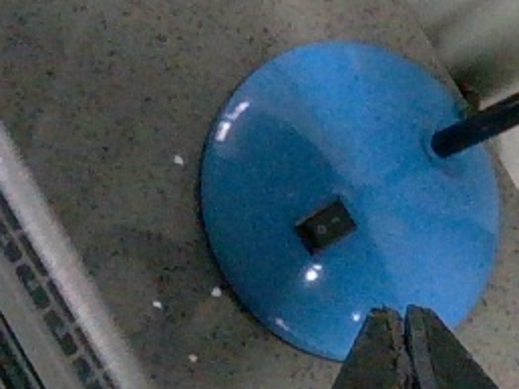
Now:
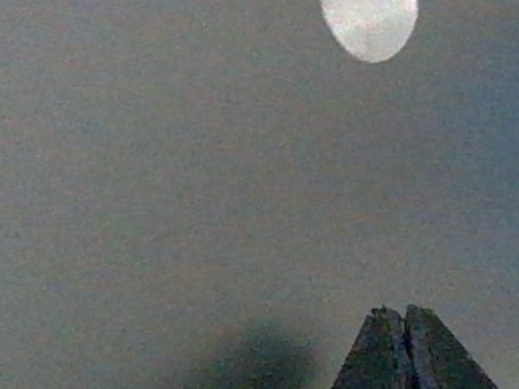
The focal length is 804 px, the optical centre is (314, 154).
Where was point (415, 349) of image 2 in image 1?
on the gripper
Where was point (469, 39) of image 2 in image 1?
out of view
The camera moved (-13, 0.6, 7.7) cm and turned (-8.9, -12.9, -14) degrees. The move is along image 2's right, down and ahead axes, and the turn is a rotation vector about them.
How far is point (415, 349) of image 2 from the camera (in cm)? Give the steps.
In image 1: it moves with the camera, so can't triangulate
Depth by eye ~ 8.9 cm
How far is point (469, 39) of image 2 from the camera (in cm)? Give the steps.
In image 1: out of view, so can't triangulate
Depth by eye ~ 20.7 cm
